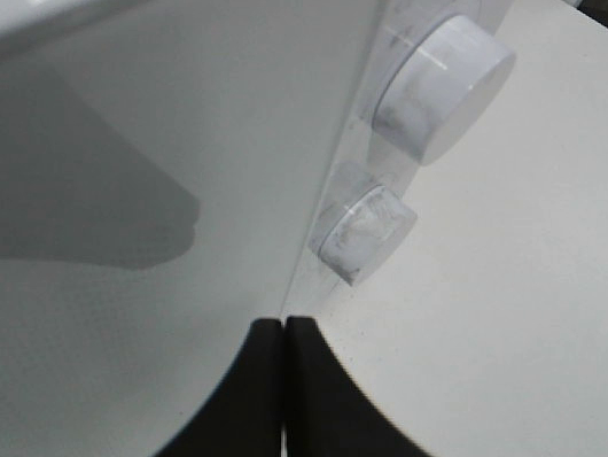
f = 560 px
In this picture, how far from the camera is pixel (x=540, y=109), in inches? Leave out the unit.
=> 17.6
In this picture, how far from the camera is pixel (x=434, y=258), in inches? Leave out the unit.
=> 13.9
In this picture, how far from the camera is pixel (x=509, y=234), in inches? Leave out the unit.
=> 14.7
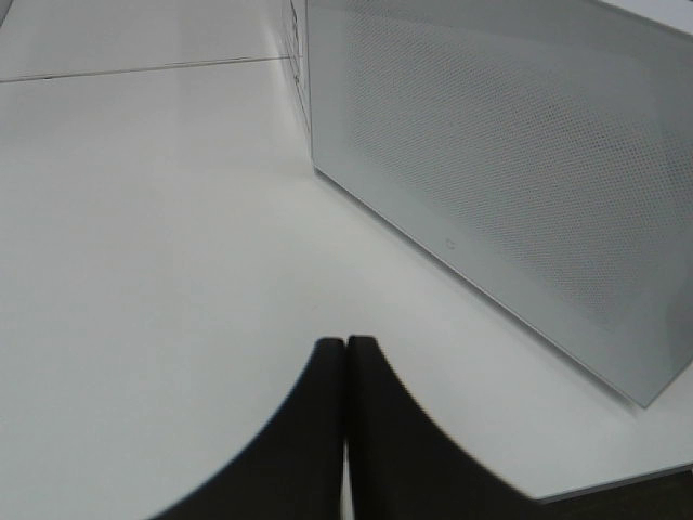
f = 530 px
In this picture, how far from the camera is pixel (x=687, y=376), in inches? Leave out the unit.
=> 15.4
In this picture, how far from the camera is pixel (x=329, y=164), in inches? Leave out the unit.
=> 20.1
In this picture, how far from the camera is pixel (x=540, y=287), in inches? Leave out the unit.
=> 14.9
